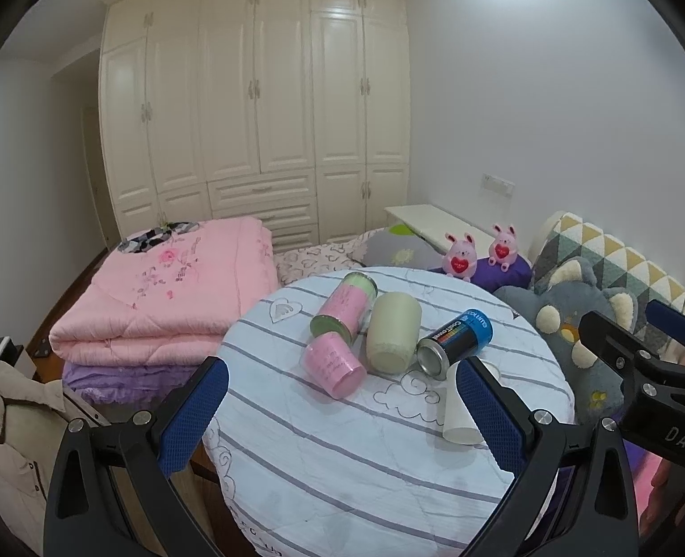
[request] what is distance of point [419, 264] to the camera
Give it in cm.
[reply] Its depth is about 121.0 cm.
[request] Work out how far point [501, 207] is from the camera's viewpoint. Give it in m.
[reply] That's 1.304 m.
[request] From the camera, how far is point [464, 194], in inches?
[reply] 62.1 in from the camera.
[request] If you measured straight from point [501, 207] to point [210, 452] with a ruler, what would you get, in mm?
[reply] The distance is about 1589 mm.
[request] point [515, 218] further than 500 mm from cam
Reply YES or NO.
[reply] YES
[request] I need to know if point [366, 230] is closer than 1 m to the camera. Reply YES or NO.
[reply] NO
